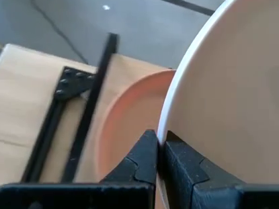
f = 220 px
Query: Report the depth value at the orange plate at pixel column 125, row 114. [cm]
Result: Close to 22.0 centimetres.
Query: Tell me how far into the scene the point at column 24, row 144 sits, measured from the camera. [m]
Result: It's about 0.334 metres away.
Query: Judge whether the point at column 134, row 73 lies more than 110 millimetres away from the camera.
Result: Yes.
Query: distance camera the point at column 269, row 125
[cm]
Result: I'd estimate 13.1 centimetres.
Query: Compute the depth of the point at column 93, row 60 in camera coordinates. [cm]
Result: The point at column 93, row 60 sits about 140.9 centimetres away.
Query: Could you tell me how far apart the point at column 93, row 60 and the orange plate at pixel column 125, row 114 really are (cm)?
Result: It's about 125.8 centimetres.
